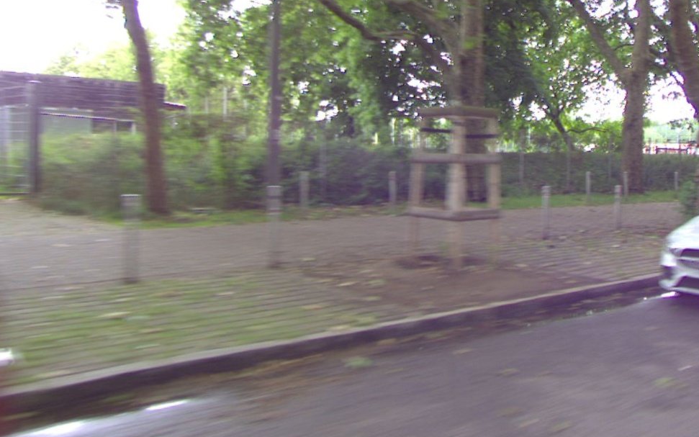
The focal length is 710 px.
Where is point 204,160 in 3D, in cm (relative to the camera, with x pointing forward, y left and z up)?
(1735, 346, 135)

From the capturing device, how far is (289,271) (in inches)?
347

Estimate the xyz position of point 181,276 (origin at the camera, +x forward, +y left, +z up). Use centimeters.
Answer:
(833, 189, -62)

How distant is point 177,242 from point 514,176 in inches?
629

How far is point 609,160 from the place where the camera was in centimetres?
2765

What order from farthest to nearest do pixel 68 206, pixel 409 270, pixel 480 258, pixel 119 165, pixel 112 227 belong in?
pixel 119 165 → pixel 68 206 → pixel 112 227 → pixel 480 258 → pixel 409 270

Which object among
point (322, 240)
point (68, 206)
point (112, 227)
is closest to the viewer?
point (322, 240)

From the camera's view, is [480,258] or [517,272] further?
[480,258]

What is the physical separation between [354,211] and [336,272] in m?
7.03

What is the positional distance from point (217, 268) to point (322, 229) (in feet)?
12.9

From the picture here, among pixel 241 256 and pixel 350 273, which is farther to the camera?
pixel 241 256

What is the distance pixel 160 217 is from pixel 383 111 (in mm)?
15107

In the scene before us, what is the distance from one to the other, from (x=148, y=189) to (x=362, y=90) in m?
14.4

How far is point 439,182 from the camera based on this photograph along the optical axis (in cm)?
1953

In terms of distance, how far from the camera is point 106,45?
193 ft

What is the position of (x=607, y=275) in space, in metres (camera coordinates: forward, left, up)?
(9.00, -3.30, -0.71)

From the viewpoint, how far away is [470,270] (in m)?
8.23

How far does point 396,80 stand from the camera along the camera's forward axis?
26881 millimetres

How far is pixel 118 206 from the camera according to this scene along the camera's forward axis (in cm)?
1388

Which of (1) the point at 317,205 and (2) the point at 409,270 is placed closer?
(2) the point at 409,270

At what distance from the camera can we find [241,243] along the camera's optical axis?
1080 centimetres

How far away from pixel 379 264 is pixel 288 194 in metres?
9.19

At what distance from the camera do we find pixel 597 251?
10.9m
